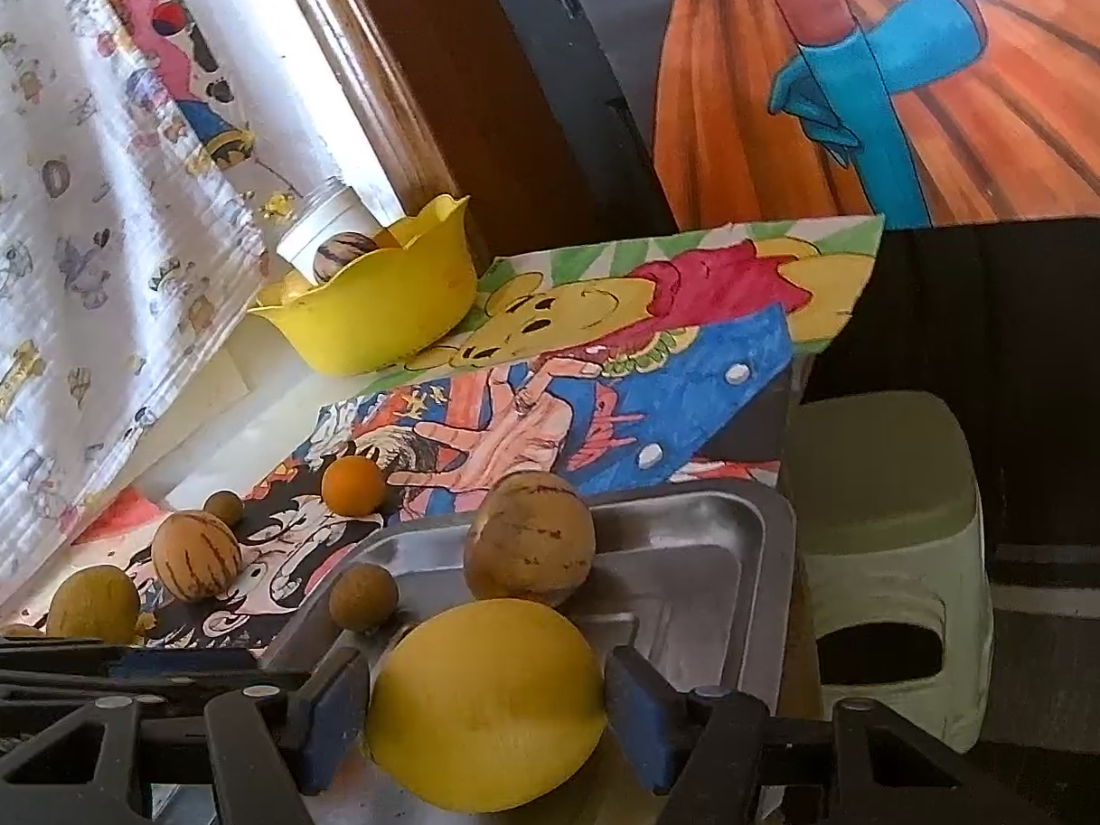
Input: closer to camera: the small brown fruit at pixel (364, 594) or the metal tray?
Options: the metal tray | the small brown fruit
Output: the metal tray
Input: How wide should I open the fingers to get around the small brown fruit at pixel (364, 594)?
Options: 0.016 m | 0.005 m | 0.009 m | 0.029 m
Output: 0.029 m
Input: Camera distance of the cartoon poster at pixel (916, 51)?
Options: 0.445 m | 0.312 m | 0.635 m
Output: 0.445 m
